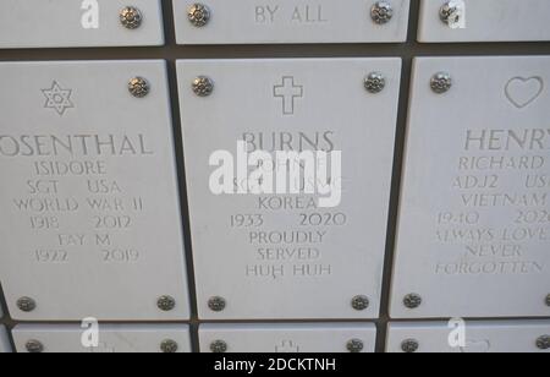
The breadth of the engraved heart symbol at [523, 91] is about 5 centimeters.
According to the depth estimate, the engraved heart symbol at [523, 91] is 85 centimeters from the camera.
